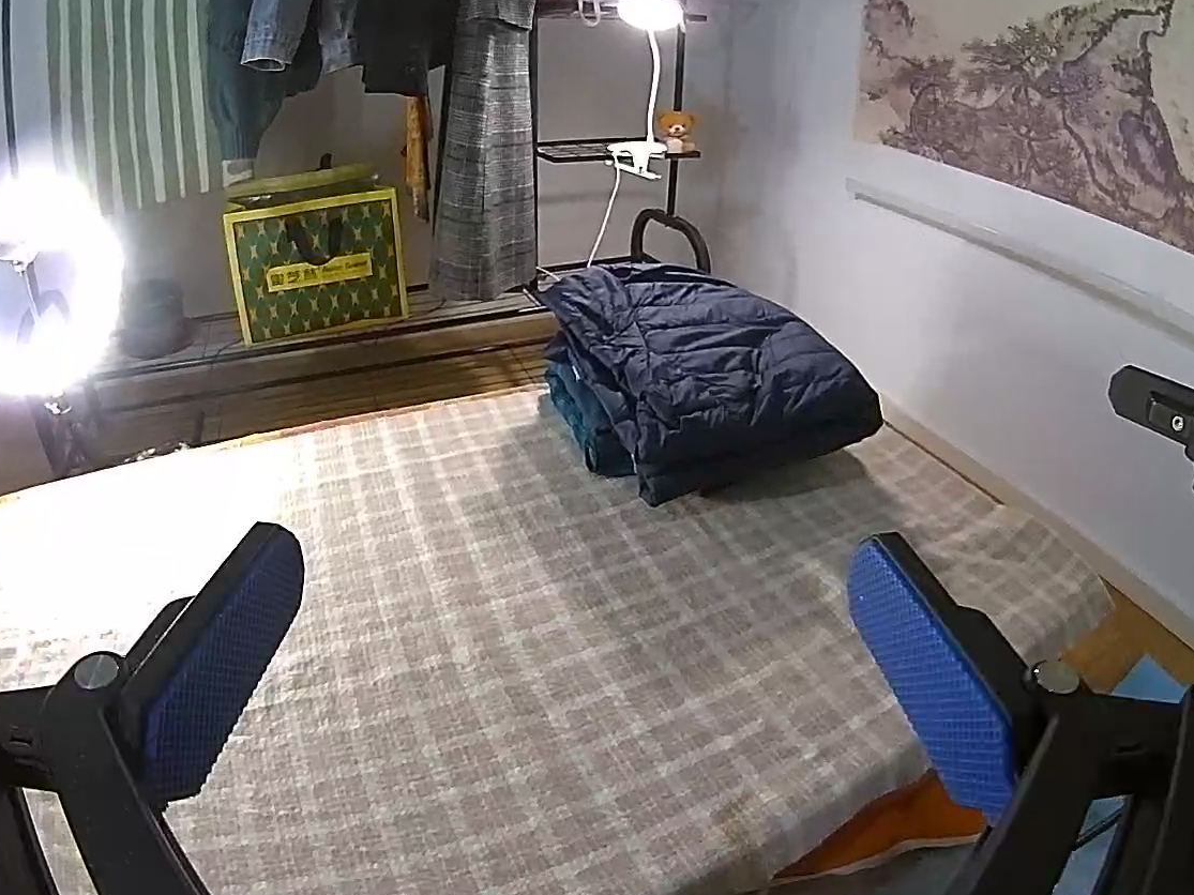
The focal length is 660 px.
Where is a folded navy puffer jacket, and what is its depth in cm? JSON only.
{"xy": [718, 376], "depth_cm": 65.1}
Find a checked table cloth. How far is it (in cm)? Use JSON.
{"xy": [461, 634], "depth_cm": 51.3}
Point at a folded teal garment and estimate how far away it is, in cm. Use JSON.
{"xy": [584, 408], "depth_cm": 73.7}
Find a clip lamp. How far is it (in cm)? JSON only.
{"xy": [650, 12], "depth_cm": 103.3}
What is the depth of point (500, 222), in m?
1.188
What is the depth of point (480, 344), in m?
1.674
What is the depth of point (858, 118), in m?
1.337
